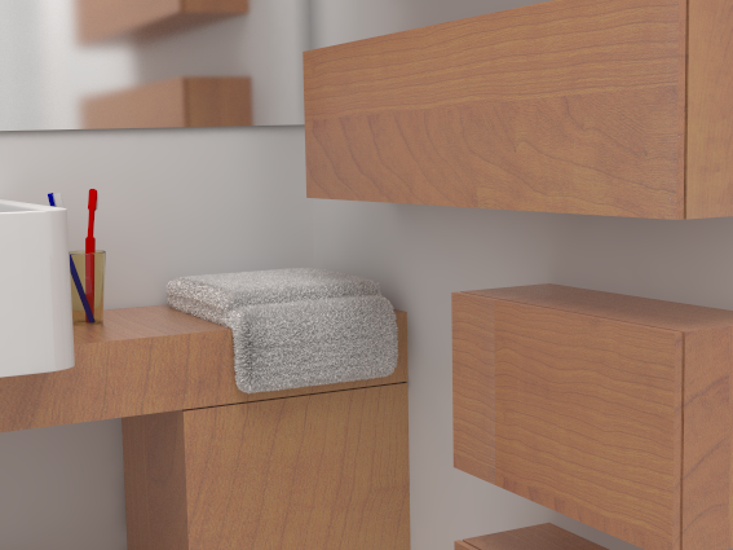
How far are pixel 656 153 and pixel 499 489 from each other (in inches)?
29.3

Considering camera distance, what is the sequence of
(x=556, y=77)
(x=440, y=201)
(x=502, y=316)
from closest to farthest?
1. (x=556, y=77)
2. (x=502, y=316)
3. (x=440, y=201)

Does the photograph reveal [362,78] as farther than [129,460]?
No

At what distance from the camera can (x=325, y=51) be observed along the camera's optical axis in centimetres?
185

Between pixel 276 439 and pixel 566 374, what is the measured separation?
2.22 feet

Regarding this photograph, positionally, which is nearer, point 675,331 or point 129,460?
point 675,331

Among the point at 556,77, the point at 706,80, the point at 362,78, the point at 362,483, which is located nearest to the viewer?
the point at 706,80

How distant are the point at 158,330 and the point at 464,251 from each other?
51 cm

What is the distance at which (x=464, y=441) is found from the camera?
1.58 metres

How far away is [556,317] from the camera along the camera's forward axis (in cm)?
138

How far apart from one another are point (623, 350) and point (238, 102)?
1128 millimetres

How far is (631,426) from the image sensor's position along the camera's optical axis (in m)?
1.28

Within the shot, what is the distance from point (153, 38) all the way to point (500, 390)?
3.33ft

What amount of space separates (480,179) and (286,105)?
2.72 ft

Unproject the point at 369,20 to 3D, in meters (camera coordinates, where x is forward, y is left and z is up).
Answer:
(2.05, 0.00, 0.45)

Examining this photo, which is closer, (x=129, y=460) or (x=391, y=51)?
(x=391, y=51)

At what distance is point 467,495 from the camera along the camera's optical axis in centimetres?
188

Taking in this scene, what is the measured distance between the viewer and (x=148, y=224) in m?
2.13

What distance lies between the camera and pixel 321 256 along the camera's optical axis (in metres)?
2.28

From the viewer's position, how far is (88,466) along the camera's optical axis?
2.12 m

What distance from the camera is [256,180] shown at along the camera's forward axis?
2.23 meters

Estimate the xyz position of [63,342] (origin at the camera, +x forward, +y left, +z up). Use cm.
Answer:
(153, 41, -9)

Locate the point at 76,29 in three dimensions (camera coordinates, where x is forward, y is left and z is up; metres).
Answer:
(2.03, 0.52, 0.44)
